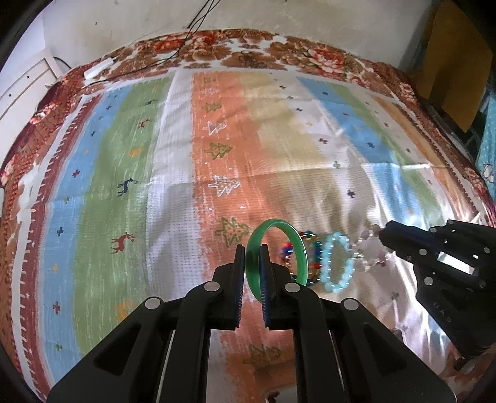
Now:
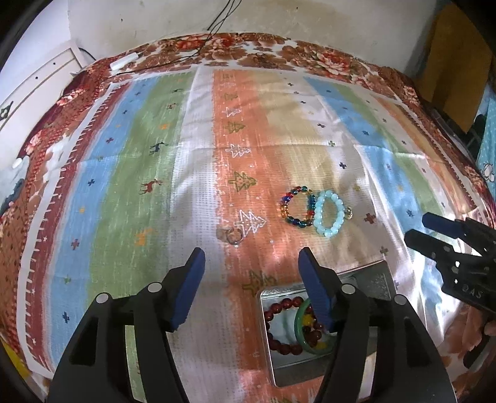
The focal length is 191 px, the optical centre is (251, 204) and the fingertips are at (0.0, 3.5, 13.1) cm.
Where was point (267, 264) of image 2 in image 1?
[268, 336]
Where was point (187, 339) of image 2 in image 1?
out of view
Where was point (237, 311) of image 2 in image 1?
[240, 384]
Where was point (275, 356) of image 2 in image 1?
out of view
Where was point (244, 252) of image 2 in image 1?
[242, 325]
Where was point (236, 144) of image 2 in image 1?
[222, 176]
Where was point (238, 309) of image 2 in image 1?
[240, 382]
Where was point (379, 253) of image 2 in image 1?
[390, 300]
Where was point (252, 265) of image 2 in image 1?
[252, 340]
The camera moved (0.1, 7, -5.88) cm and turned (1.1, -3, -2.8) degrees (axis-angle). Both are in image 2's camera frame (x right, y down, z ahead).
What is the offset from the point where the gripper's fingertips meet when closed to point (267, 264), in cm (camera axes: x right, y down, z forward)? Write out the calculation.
Match in image 1: (268, 336)
Lens distortion: too large to triangulate
Estimated depth ≈ 21.8 cm
Right of the camera ≈ 1.9 cm
Down from the camera ≈ 7.1 cm
From the fingertips = (right, down, depth) - fingertips = (1.9, 7.1, 21.8) - (0.0, 3.5, 13.1) = (1.9, 3.6, 8.7) cm
If I closed now, would that point be between the fingertips? no
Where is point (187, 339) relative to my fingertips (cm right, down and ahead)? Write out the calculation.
Match in image 1: out of view, so can't triangulate
Estimated depth ≈ 15.7 cm
Right of the camera ≈ -6.8 cm
Down from the camera ≈ 14.3 cm
From the fingertips = (right, down, depth) - fingertips = (-6.8, 14.3, 15.7) - (0.0, 3.5, 13.1) = (-6.8, 10.8, 2.6) cm
If I closed now, would that point be between the fingertips? no
